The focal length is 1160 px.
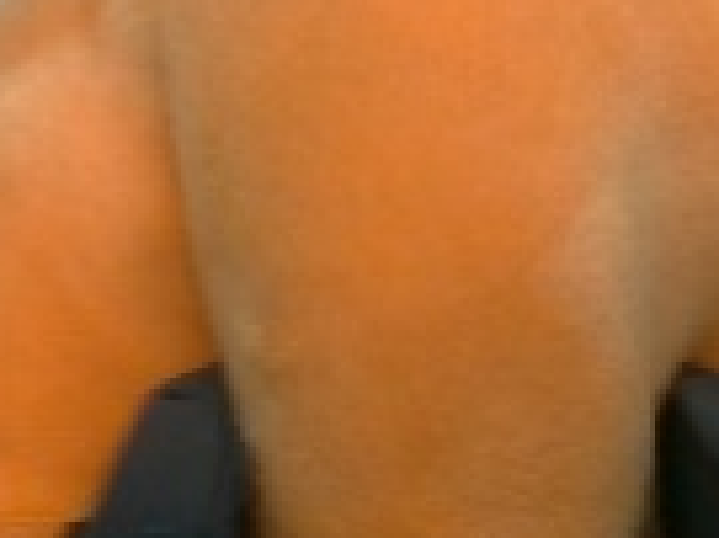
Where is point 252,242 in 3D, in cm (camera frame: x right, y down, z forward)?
(-0.8, -0.2, 9.2)

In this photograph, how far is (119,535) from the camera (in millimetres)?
74

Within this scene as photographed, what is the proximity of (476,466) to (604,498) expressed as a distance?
1.0 centimetres

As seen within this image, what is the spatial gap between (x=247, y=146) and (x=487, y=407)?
0.03 metres

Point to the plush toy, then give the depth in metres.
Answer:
[487,300], 0.087 metres

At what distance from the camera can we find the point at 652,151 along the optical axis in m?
0.09

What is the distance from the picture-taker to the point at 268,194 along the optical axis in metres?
0.09

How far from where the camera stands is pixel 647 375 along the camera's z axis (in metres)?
0.09

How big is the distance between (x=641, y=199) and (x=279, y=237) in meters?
0.03

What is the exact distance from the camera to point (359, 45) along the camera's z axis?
91 millimetres

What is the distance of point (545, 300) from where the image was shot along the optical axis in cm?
8.7

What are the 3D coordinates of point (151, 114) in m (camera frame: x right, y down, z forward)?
(-0.018, -0.013, 0.101)

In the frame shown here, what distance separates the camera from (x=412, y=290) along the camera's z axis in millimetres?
88

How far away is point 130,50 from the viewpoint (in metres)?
0.10
